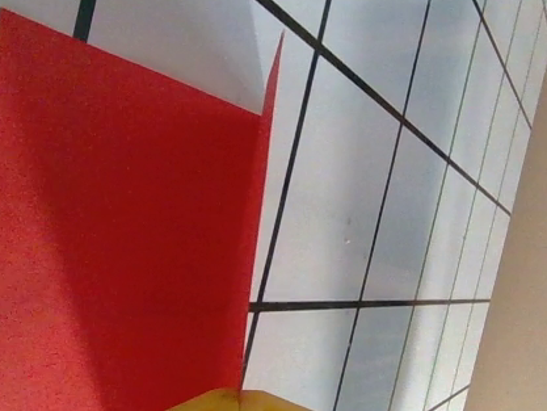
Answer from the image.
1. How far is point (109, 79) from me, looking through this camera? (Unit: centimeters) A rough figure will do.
12 centimeters
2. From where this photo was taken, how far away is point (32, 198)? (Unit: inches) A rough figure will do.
4 inches
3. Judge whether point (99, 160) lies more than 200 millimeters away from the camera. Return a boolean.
false
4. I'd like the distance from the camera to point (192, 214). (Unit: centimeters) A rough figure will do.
15 centimeters
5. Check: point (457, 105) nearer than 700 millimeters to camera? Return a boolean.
true
